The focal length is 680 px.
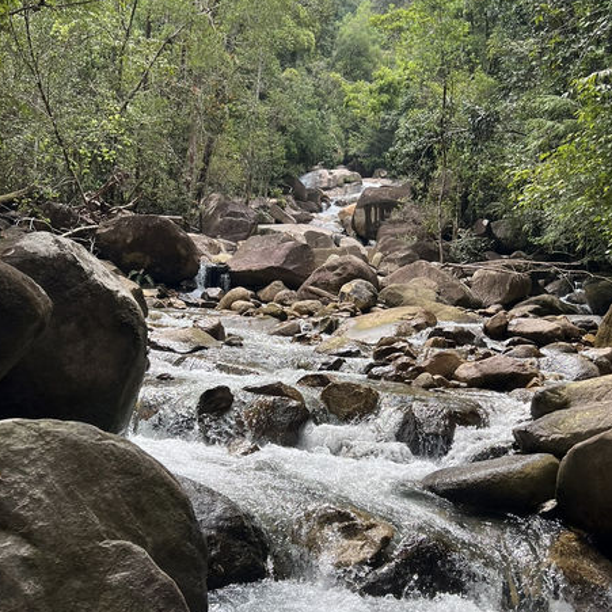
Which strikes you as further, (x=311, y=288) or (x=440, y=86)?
(x=440, y=86)

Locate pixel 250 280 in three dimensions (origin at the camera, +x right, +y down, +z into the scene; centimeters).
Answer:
(-143, -66, 1750)

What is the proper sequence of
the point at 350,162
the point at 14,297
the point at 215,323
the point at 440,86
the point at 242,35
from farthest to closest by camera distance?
the point at 350,162 → the point at 242,35 → the point at 440,86 → the point at 215,323 → the point at 14,297

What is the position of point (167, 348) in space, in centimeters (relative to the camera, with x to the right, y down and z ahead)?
(-206, 63, 1013)

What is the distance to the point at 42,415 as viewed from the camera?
5.09m

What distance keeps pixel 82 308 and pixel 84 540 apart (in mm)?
2660

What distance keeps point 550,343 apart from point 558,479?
6.18m

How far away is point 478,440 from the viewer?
6.90 metres

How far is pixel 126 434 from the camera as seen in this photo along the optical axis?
655cm

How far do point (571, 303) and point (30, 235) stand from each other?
41.5ft

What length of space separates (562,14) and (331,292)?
792 centimetres

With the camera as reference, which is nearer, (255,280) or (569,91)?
(569,91)

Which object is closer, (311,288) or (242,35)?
(311,288)

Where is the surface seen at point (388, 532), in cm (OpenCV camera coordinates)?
(58, 160, 469)

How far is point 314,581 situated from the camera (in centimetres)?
437

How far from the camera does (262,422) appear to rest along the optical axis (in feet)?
23.1

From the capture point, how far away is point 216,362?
375 inches

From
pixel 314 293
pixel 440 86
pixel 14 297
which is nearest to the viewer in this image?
pixel 14 297

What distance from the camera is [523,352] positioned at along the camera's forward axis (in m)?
10.2

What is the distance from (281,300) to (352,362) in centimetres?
603

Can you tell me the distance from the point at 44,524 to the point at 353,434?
462 centimetres

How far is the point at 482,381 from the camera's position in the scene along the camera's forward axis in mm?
8911

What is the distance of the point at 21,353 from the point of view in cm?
448
